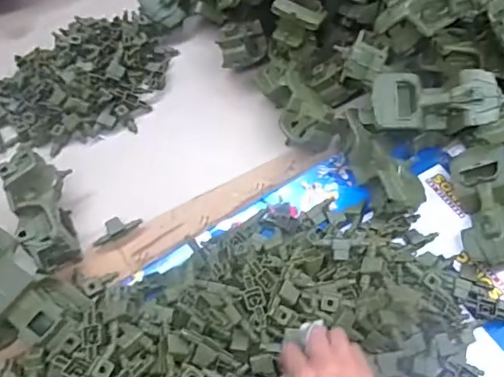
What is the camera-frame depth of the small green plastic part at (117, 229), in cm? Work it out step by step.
Opposite edges: (93, 245), (140, 218)
Real size across the line of sight: about 7.4 cm
Size in pixels = sqrt((140 - 93)^2 + (245 - 218)^2) = 54 px
Focal length: about 480 px
Depth = focal length * real size / size in pixels = 480 * 7.4 / 54 = 65.8 cm
